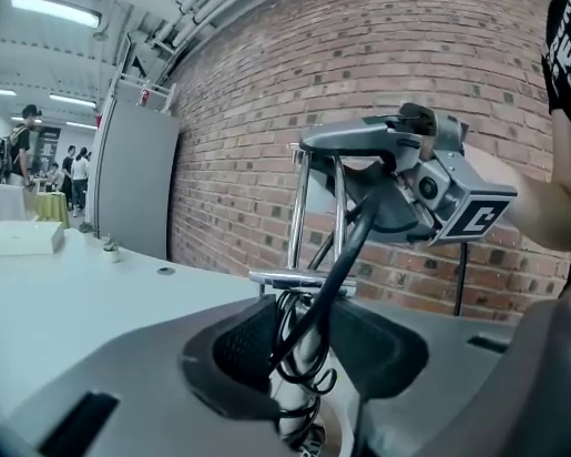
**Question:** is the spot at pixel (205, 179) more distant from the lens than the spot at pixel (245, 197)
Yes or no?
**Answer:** yes

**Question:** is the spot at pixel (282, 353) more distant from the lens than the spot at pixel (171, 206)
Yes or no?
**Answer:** no

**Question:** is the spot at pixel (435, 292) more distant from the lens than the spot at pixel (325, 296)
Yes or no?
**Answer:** yes

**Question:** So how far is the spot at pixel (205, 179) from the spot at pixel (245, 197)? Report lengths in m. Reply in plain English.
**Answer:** Somewhere around 0.384 m.

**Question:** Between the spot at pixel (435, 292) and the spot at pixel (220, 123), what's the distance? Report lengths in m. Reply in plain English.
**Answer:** I get 1.213 m.

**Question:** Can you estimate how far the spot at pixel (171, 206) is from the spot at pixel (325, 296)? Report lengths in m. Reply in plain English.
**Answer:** It comes to 1.549 m.

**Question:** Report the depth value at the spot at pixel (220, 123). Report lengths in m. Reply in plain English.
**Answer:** I'd say 0.830 m.

